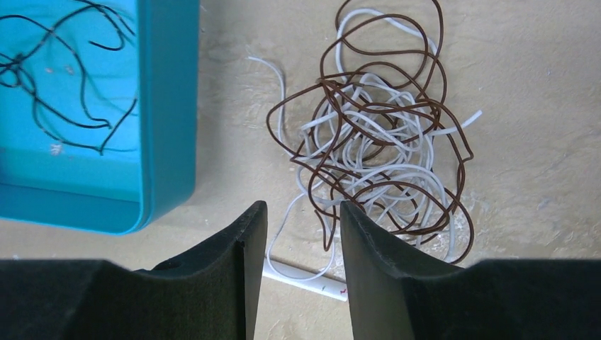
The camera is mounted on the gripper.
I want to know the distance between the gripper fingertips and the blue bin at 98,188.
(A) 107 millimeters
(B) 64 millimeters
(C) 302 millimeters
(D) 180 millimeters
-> (D)
